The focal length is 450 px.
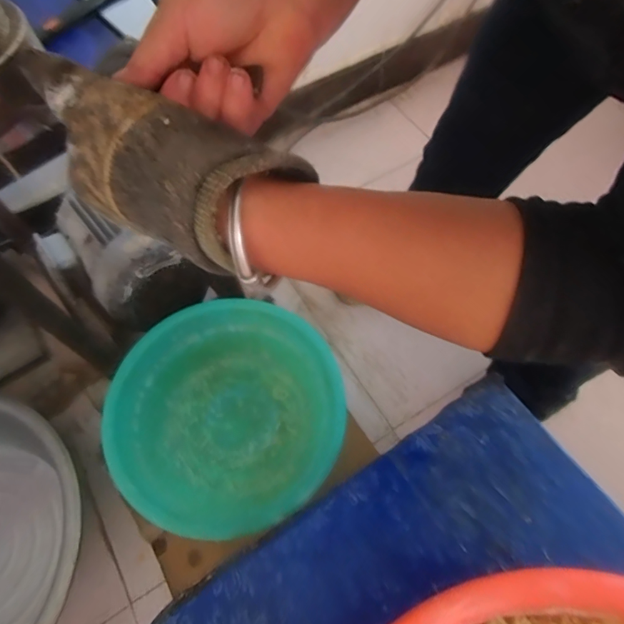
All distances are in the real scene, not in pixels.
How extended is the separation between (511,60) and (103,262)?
2.439 ft

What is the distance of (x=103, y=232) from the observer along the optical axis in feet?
2.852

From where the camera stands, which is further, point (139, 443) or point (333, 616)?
point (139, 443)

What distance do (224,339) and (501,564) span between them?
71.6 cm

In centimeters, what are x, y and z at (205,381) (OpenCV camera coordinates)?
(-23.7, 15.5, 101.5)

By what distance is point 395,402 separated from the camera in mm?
1030

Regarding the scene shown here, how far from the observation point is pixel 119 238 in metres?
0.847

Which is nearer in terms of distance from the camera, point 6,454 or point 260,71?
point 260,71

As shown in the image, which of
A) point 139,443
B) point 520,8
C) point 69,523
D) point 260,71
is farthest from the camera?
point 139,443

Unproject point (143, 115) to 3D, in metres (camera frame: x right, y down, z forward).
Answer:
(-0.079, -0.093, 0.215)

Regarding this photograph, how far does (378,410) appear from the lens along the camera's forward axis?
102.4cm

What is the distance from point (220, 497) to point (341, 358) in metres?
0.395

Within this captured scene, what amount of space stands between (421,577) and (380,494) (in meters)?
0.089

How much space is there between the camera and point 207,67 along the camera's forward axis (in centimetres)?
24.0

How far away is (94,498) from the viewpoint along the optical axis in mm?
947

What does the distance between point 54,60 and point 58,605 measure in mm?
825

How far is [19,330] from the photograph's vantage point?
108.3 cm

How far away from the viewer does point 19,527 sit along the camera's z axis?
94.4 cm

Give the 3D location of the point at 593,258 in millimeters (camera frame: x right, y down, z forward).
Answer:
(124, -24, 200)

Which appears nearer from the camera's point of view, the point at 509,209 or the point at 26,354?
the point at 509,209

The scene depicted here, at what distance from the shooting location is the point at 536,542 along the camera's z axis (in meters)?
0.473

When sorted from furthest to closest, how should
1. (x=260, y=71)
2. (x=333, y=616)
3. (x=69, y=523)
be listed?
(x=69, y=523) → (x=333, y=616) → (x=260, y=71)

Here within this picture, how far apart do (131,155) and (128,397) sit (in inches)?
29.09
